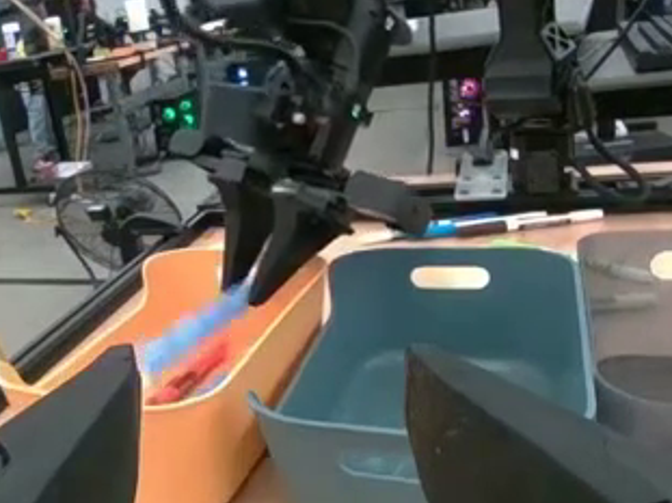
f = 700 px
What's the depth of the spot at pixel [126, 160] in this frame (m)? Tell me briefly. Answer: The spot at pixel [126, 160] lies at roughly 3.568 meters from the camera.
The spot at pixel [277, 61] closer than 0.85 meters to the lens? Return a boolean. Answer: true
